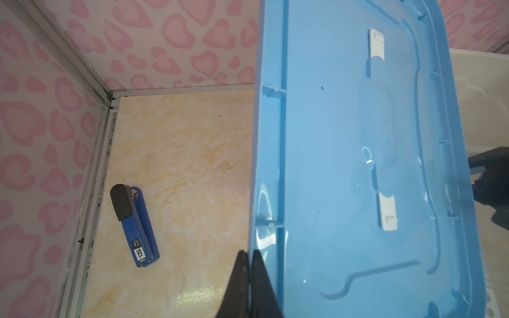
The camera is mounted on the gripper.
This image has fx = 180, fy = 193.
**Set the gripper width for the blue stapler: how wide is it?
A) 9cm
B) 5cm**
B

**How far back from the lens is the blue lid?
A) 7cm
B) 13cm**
B

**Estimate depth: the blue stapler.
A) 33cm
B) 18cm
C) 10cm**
A

